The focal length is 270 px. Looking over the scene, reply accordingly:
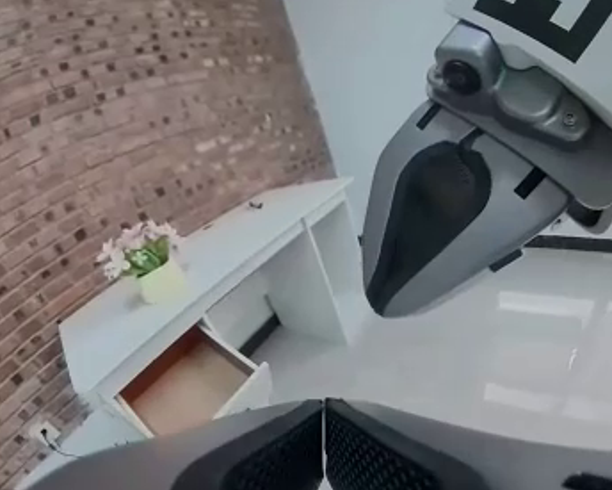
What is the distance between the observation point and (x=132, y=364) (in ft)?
1.72

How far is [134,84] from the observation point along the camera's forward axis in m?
1.02

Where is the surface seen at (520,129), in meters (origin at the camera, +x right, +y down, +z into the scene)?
(0.089, -0.051, 0.090)

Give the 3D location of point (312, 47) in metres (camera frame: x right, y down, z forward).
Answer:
(0.025, -1.430, 1.728)

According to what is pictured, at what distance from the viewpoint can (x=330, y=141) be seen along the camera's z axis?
80.66 inches

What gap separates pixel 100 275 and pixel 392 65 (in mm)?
1956

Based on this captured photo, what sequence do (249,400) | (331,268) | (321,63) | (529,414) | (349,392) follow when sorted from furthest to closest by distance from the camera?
1. (321,63)
2. (331,268)
3. (349,392)
4. (529,414)
5. (249,400)

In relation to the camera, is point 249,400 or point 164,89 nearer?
point 249,400

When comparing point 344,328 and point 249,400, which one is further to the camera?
point 344,328

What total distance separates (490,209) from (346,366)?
1246 mm

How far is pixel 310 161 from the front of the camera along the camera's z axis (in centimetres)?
192.6

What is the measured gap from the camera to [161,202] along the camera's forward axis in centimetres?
115.8

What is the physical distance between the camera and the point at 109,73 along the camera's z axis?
3.063ft

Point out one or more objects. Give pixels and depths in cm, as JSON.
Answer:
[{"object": "drawer", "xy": [184, 382], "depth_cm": 70.5}]

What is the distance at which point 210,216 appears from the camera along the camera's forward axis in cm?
134.9

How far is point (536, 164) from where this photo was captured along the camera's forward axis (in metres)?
0.09

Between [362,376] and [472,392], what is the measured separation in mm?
473

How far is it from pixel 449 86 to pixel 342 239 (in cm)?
127.3
